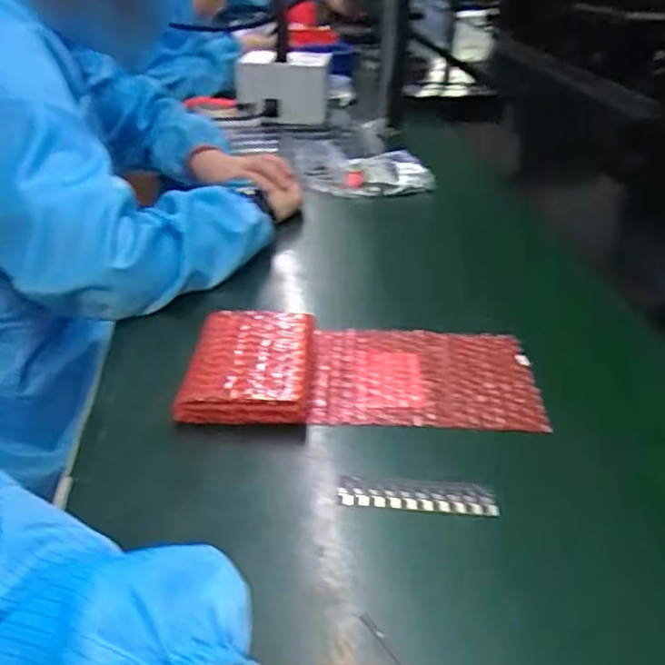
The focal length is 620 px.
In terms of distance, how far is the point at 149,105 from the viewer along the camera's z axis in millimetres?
817

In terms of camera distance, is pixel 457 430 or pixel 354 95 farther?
pixel 354 95

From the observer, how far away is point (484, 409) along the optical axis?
458 mm

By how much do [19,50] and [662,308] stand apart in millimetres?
749

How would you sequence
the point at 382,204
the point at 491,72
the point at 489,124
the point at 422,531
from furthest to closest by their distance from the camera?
the point at 491,72
the point at 489,124
the point at 382,204
the point at 422,531

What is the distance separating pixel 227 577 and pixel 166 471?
0.15 meters

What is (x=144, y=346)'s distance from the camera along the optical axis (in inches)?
21.35

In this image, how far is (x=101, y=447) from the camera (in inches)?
16.90

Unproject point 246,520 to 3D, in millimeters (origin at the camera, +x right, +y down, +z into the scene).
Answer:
(-53, 115, 382)

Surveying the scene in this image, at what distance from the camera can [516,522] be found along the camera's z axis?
38.3 cm

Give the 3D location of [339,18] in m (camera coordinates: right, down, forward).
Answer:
(0.023, -1.049, 2.086)

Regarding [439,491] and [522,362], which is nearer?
[439,491]

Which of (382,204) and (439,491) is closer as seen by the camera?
(439,491)

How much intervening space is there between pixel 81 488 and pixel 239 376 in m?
0.13

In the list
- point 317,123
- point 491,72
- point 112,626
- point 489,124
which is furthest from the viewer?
point 491,72

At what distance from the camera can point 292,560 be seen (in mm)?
363

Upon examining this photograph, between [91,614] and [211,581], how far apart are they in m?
0.05

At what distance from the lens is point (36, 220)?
1.734ft

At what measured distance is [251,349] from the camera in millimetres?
481

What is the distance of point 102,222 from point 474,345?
1.099 feet

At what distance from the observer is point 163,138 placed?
0.83m

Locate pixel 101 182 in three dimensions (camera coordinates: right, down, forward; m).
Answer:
(-0.205, -0.133, 0.554)

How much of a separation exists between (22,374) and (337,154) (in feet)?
1.62
